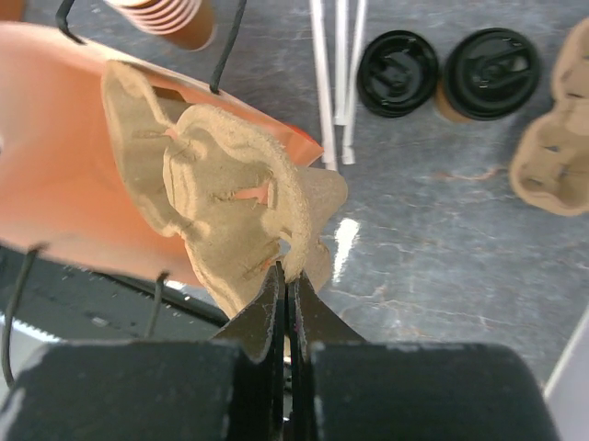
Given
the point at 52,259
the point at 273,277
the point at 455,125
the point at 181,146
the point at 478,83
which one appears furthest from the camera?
the point at 52,259

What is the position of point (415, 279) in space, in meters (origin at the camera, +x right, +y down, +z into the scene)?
(0.160, 0.077, 0.470)

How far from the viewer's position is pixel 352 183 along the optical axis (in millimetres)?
465

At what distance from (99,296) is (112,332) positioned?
0.055 m

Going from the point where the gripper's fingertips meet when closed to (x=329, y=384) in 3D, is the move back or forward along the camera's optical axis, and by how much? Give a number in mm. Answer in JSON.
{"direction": "back", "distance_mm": 116}

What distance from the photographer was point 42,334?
52.7 cm

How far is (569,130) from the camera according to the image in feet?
1.312

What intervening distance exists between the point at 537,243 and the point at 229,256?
0.430 meters

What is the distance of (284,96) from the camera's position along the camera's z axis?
1.517ft

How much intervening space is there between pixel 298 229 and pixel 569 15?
0.506m

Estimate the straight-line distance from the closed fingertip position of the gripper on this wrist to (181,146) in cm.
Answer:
8.7

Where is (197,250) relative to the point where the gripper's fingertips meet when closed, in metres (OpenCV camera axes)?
(-0.050, -0.005, 0.049)

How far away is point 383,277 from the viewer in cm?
47.4

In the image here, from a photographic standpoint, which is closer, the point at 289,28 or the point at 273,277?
the point at 273,277

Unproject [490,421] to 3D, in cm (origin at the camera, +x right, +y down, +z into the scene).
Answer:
(1.6, 1.7, 3.0)

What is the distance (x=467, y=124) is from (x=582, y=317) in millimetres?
287

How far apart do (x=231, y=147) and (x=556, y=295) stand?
488mm

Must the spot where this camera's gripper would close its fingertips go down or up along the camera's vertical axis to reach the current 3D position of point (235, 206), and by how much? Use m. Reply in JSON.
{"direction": "up", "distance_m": 0.029}

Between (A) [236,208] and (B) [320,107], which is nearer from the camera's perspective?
(A) [236,208]

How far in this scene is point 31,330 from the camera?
529 mm

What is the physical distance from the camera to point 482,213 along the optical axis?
454 millimetres

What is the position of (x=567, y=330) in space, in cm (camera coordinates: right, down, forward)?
(35.3, 14.0, 45.8)

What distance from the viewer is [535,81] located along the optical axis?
337mm

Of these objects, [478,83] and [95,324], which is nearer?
[478,83]

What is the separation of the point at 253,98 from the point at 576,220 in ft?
1.427

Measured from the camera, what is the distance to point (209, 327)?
0.504 meters

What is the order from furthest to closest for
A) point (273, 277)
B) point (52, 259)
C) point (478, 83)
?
1. point (52, 259)
2. point (478, 83)
3. point (273, 277)
